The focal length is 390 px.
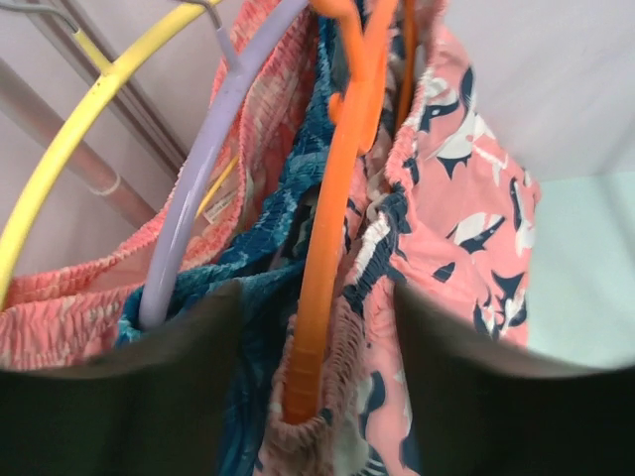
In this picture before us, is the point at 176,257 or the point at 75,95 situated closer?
the point at 176,257

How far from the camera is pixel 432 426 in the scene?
90mm

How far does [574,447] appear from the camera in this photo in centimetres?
4.5

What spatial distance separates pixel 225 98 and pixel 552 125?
0.511m

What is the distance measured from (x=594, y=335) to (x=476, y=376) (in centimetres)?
58.0

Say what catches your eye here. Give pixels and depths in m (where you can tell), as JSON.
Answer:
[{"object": "yellow hanger", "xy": [90, 110]}, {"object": "lavender hanger", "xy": [199, 198]}, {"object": "coral garment", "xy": [60, 298], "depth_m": 0.190}]

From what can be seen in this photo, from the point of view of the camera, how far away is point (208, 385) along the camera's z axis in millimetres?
96

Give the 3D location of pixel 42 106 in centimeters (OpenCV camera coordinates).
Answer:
(-16.8, -8.1, 23.1)

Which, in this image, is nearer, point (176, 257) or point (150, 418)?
point (150, 418)

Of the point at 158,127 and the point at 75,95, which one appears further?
the point at 158,127

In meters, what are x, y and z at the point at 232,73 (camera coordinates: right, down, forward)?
(-0.036, -0.069, 0.159)

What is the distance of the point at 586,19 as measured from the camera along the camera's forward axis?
0.380 meters

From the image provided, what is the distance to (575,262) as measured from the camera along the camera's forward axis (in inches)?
22.25

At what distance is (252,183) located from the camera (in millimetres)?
273

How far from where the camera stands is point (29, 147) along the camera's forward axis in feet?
0.973

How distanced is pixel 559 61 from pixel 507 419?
0.491 metres

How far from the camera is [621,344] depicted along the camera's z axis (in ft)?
1.668
